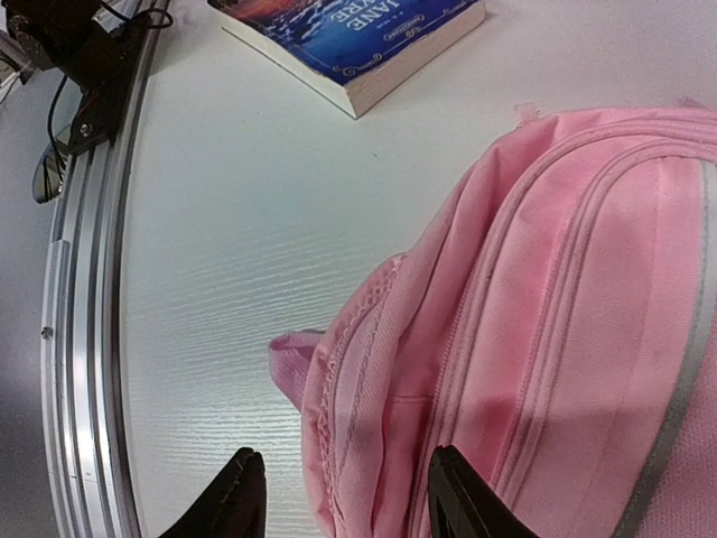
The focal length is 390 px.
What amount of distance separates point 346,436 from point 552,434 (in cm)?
7.1

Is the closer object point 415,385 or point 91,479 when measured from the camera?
point 415,385

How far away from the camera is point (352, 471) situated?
0.12 meters

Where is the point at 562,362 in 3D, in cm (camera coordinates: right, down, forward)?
(7.1, 3.1, 11.3)

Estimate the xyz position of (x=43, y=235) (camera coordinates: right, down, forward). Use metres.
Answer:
(-0.304, -0.034, 0.298)

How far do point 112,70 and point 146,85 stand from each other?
45 mm

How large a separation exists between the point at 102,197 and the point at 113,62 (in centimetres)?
15.9

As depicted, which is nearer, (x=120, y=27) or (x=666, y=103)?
(x=666, y=103)

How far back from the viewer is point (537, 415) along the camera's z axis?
0.11 meters

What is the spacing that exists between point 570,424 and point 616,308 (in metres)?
0.04

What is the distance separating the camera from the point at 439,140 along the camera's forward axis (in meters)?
0.24

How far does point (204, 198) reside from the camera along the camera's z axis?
26.8cm

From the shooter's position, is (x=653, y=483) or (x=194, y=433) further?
(x=194, y=433)

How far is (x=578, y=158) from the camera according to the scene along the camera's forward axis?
0.420 ft

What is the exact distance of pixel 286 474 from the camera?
0.670 ft

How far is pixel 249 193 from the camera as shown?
260 mm

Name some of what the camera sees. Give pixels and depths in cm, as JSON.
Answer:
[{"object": "student bag", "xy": [560, 314], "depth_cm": 11.6}]

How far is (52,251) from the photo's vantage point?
285mm
